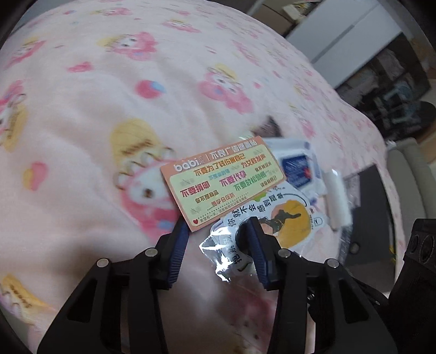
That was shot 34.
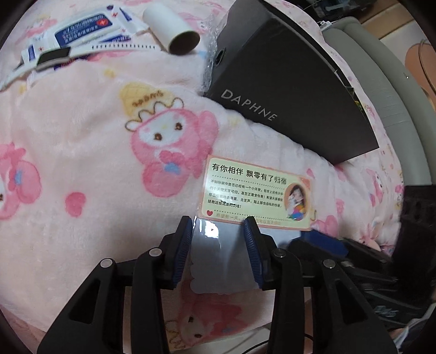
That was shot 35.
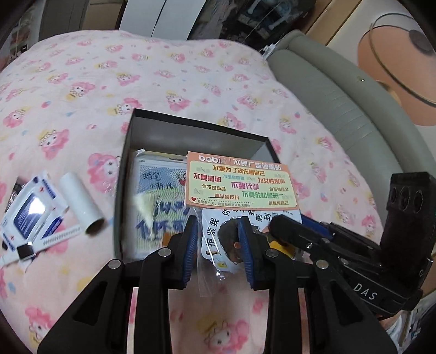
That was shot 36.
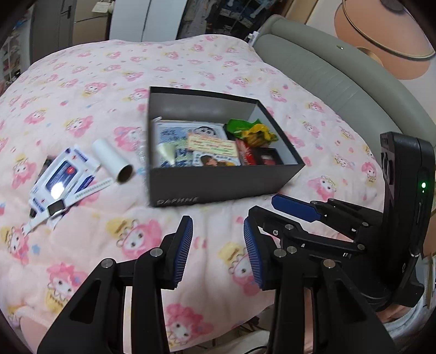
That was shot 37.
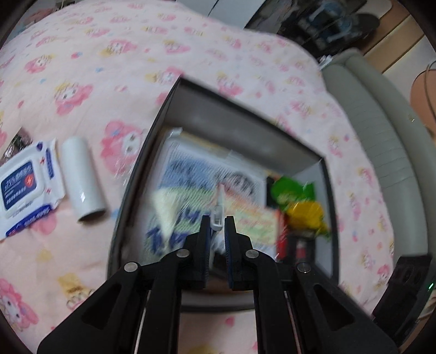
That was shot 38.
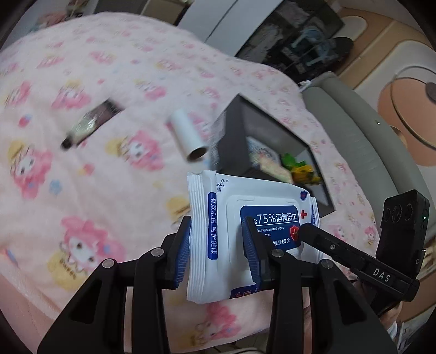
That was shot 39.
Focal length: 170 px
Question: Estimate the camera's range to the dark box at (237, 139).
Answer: approx. 11.2 inches

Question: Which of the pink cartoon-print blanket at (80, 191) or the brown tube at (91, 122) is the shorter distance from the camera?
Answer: the pink cartoon-print blanket

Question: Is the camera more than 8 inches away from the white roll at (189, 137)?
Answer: yes

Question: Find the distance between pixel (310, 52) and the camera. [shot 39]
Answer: approx. 57.8 inches

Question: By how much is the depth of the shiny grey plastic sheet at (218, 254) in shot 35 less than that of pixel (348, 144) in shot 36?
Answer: 19.5 inches

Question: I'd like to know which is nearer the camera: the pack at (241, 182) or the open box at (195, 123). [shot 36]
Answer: the pack

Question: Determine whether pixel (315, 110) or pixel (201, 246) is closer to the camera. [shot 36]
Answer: pixel (201, 246)

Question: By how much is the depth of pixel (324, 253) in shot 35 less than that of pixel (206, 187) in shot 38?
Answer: 4.5 inches

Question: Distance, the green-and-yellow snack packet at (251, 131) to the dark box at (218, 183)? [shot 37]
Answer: approx. 6.7 inches

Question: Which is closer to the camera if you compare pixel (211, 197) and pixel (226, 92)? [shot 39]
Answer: pixel (211, 197)

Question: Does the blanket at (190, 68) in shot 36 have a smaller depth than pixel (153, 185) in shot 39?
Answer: no

